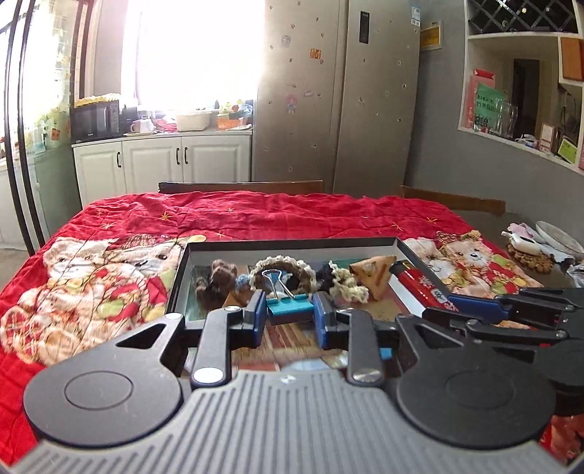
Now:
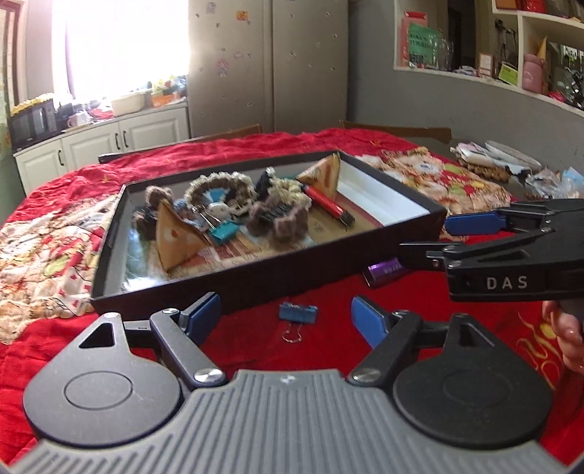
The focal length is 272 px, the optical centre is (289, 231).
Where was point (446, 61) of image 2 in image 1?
[509, 128]
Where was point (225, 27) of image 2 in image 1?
[297, 64]
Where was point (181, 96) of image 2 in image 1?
[247, 123]
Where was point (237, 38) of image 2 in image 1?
[308, 76]
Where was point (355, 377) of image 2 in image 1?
on the gripper
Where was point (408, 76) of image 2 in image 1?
[471, 139]
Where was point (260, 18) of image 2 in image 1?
[333, 59]
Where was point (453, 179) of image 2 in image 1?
[498, 274]
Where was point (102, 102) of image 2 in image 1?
[167, 114]
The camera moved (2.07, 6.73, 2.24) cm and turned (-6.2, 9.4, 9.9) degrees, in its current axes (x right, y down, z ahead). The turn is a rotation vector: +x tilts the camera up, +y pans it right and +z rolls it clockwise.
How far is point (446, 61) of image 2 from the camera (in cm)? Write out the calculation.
Match in image 1: (509, 128)
Lens distortion: too large to triangulate
Estimated depth ≈ 94.8 cm
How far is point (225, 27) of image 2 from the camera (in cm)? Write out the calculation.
Match in image 1: (297, 64)
Lens distortion: too large to triangulate
Estimated depth ≈ 105.0 cm
